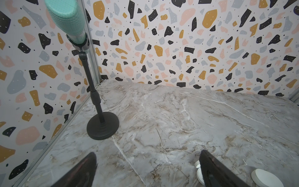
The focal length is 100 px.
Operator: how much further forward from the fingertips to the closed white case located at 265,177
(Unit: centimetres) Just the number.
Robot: 9.6
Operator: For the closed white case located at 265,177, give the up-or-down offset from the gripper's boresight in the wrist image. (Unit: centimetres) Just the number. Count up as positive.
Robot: -21.3
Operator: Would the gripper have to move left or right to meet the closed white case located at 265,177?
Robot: right
